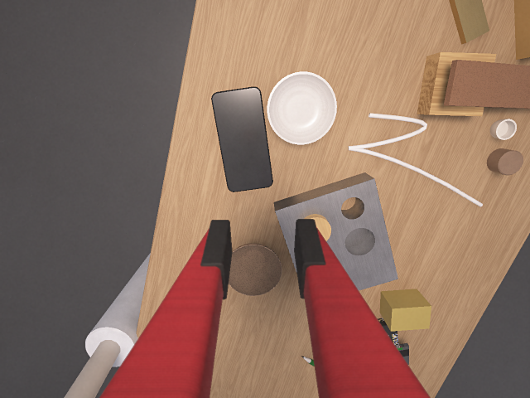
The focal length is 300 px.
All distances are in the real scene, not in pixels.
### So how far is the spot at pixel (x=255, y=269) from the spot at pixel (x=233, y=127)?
24.3 cm

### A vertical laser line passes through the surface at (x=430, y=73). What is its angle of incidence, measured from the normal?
90°

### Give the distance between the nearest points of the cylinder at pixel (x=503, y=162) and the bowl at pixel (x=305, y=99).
25.7 cm

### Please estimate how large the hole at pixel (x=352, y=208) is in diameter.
3.5 cm

